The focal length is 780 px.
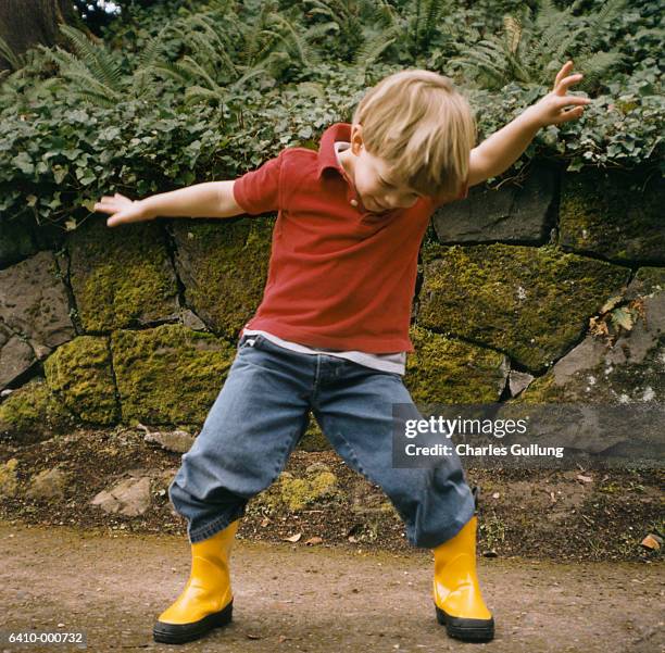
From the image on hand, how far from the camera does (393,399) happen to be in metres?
2.22

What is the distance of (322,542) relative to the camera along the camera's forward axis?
328 centimetres

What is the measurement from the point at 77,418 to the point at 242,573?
1.50 meters

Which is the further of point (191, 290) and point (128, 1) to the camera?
point (128, 1)

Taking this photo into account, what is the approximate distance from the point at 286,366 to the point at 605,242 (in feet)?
6.50

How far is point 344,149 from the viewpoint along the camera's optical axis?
7.57ft

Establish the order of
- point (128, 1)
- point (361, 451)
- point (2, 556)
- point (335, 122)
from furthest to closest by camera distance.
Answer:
point (128, 1)
point (335, 122)
point (2, 556)
point (361, 451)

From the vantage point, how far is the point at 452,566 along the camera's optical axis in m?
2.30

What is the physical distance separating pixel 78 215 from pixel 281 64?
5.14ft

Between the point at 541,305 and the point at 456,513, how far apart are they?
5.37 ft

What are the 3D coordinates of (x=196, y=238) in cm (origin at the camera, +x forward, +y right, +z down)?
(381, -67, -43)

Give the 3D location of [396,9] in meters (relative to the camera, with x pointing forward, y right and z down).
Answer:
(5.16, 0.42, -2.10)

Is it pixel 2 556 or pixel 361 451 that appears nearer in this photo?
pixel 361 451

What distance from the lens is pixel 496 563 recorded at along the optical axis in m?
3.05

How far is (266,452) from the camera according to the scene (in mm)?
2199

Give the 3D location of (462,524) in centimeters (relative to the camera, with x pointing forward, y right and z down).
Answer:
(225, 38, 57)

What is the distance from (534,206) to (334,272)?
1691 millimetres

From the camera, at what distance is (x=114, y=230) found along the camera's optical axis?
3893 mm

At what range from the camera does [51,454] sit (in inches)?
150

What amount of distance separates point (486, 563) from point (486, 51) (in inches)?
107

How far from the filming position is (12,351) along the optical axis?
4.05 metres

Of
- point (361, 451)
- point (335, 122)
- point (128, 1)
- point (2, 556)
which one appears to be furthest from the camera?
point (128, 1)
